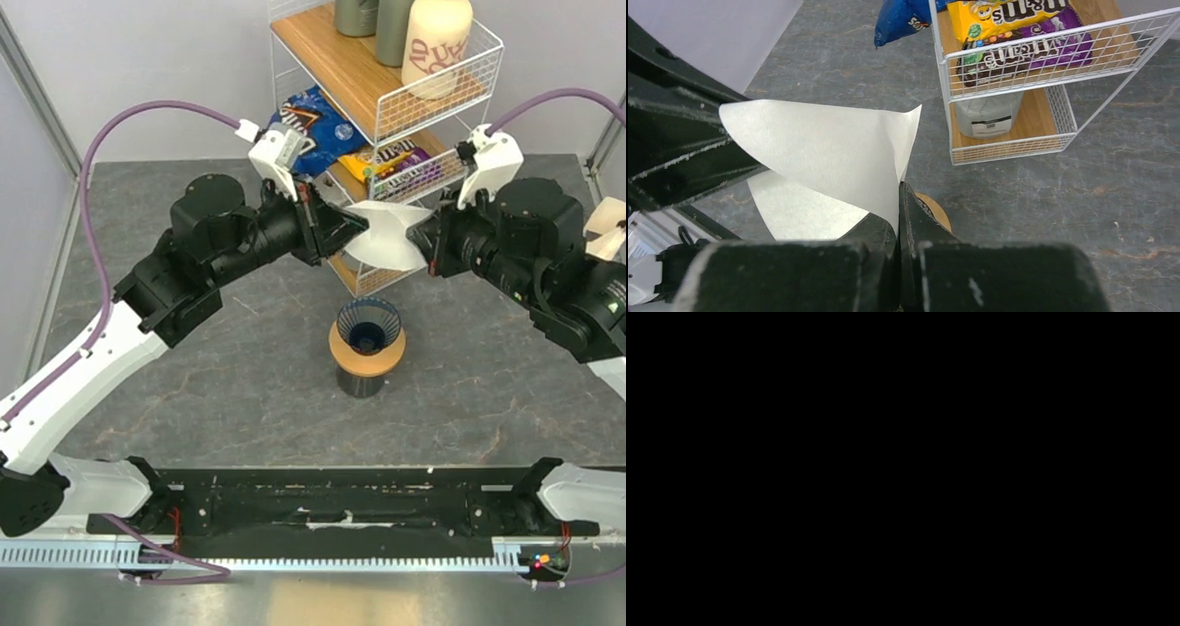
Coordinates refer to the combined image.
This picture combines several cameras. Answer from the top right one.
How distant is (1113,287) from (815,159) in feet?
1.670

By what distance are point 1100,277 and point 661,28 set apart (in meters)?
0.942

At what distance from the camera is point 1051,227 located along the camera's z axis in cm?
46.8

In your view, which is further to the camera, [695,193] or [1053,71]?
[1053,71]

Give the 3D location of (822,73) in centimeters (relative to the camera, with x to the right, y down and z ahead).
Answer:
(-19.9, -20.9, 69.9)

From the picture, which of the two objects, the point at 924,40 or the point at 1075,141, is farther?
the point at 924,40

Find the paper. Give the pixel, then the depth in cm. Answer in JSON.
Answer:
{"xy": [823, 149], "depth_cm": 11.9}

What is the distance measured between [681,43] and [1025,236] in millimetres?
816

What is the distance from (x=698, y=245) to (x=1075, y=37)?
741 mm

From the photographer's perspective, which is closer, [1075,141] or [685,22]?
[1075,141]

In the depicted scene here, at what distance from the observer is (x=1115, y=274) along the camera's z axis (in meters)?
0.426

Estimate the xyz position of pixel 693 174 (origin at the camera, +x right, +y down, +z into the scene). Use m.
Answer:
(-0.109, 0.010, 0.145)

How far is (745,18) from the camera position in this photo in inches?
28.60

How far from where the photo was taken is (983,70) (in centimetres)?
28.7

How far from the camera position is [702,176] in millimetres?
147

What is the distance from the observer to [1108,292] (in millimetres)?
421

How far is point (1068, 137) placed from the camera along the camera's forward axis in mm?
453

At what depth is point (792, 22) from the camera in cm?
78.8
